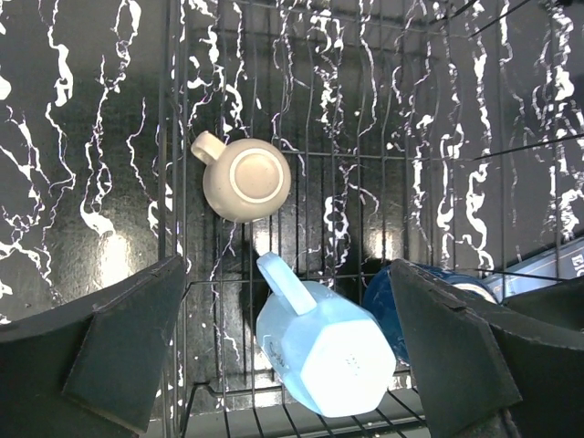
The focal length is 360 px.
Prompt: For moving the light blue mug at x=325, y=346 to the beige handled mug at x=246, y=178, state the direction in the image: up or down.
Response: up

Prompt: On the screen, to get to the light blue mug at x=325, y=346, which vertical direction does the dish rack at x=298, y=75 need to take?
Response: down

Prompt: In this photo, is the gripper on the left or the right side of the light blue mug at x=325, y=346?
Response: left

